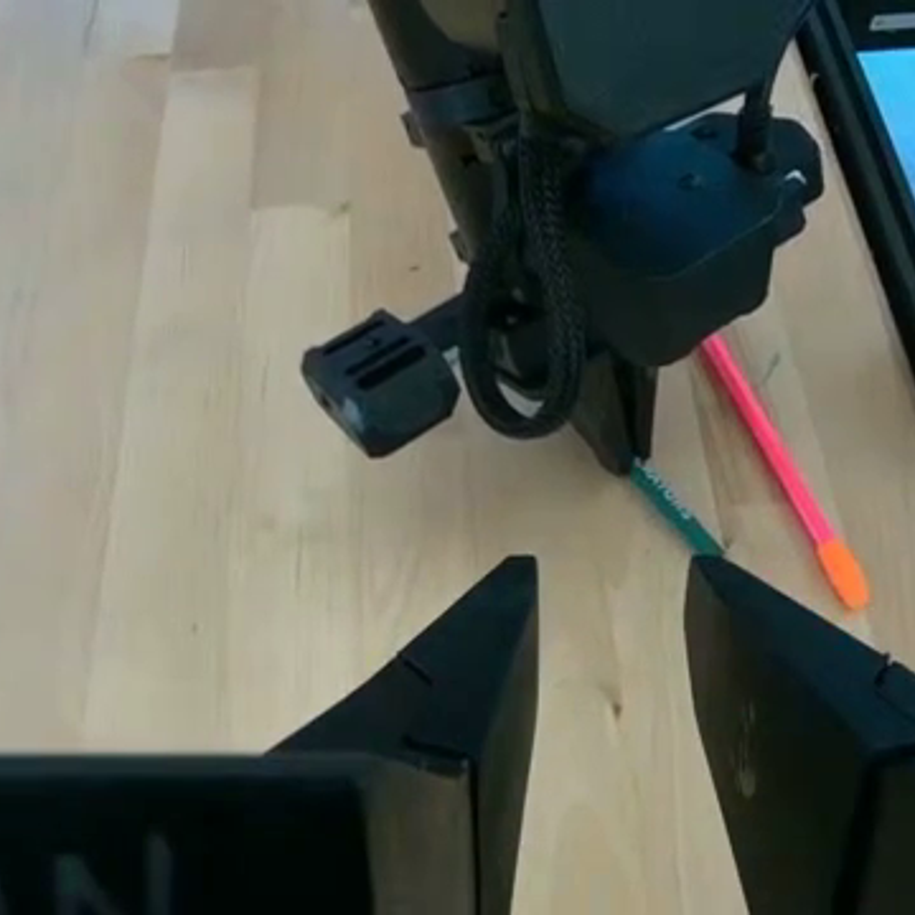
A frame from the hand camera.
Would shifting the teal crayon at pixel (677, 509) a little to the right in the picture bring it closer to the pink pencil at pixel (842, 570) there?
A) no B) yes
B)

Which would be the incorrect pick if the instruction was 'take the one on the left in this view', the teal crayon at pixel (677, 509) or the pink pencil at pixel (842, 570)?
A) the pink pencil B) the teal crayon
A)

